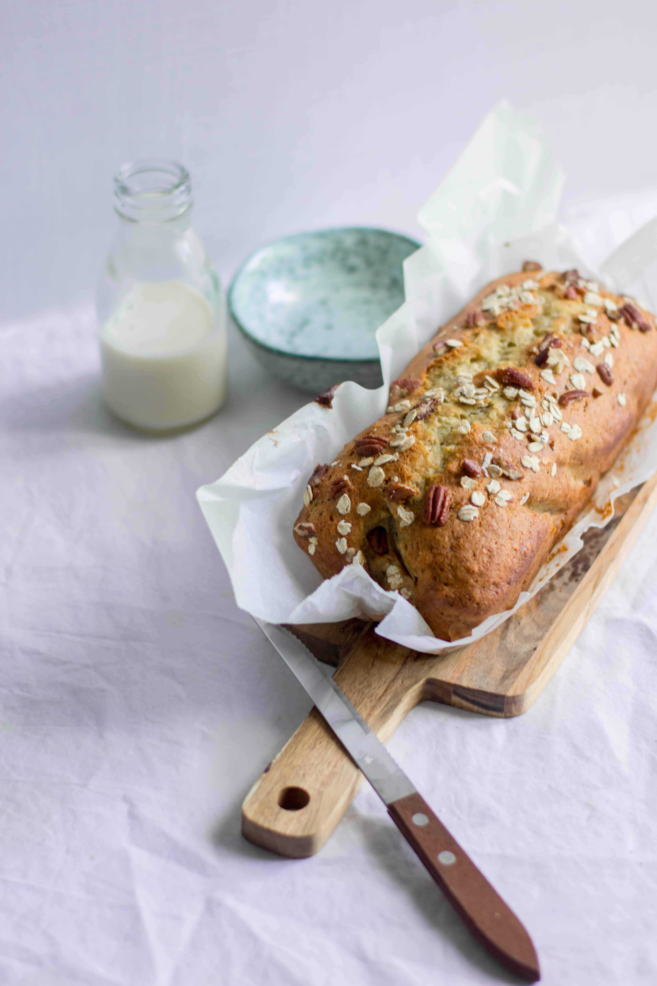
Report the depth value at the bottle rim at [152, 190]. Give it in m.
=> 0.666 m
How much larger is the depth of the speckled blue-green bowl at [321, 304] than that of the cutting board handle at [322, 759] in m?
=> 0.229 m
Is the distance from the camera to pixel [281, 720] smaller than the distance from the camera to the glass milk bottle at [160, 307]?
=> Yep
Does the gap between the lens and pixel [383, 500] exceed 0.4 m?
=> Yep
If you measured from the camera, would pixel [627, 328] or pixel [76, 260] be closer?
=> Pixel [627, 328]
